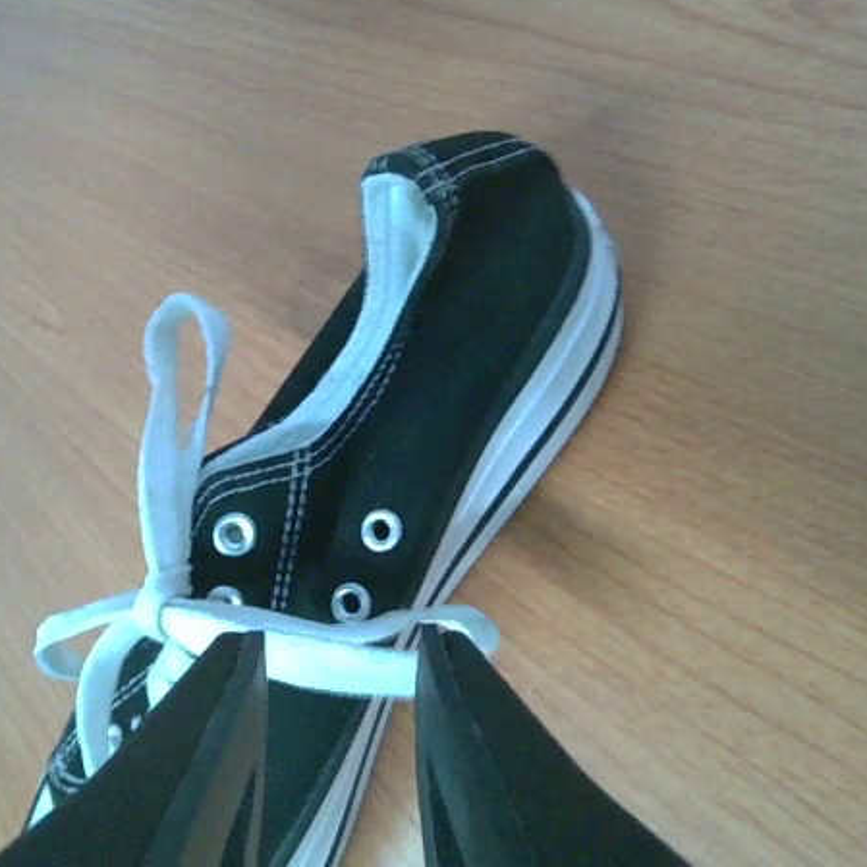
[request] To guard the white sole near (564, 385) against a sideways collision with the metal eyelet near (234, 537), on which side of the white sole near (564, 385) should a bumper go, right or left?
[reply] Left
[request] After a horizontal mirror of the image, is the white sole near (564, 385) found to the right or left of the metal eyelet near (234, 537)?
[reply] Left
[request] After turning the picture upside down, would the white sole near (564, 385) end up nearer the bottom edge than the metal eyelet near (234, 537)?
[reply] Yes
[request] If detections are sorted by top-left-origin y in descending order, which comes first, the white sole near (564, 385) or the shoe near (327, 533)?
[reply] The shoe
